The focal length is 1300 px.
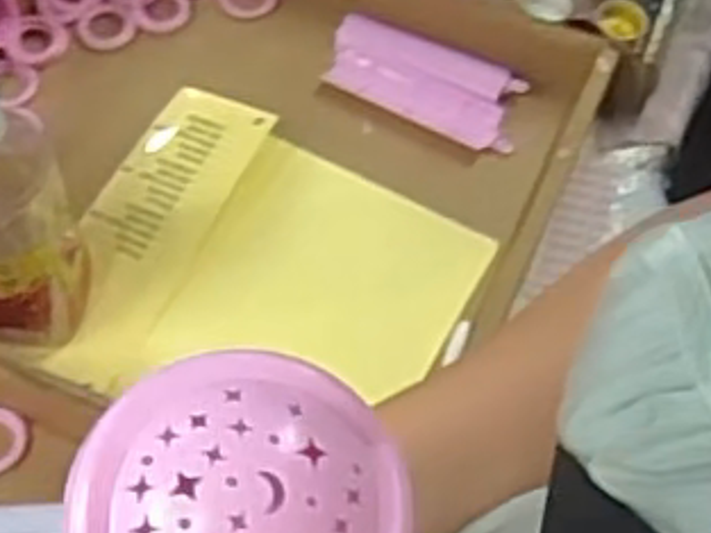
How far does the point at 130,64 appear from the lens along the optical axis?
31.73 inches

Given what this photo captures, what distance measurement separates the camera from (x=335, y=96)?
2.659 feet

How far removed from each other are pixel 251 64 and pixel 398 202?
0.14m

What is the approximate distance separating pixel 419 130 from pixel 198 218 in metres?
0.15

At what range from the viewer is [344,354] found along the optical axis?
0.75 metres

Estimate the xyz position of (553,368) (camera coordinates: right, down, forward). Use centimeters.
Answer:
(7.2, 3.7, 47.3)

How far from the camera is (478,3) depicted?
0.83m

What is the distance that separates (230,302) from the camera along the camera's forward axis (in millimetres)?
750

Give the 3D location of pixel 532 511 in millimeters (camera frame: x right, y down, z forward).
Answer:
(61, 84, 447)

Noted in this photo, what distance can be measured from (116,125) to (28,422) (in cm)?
19.8

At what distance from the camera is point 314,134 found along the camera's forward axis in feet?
2.60

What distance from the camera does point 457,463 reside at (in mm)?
469

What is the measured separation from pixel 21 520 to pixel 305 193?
0.872ft

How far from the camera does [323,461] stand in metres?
0.20

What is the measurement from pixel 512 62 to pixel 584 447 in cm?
54.1

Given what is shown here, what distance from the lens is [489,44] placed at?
825mm

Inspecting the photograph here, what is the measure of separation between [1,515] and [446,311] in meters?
0.28

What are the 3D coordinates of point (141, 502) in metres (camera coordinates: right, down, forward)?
(-0.032, 0.036, 0.196)
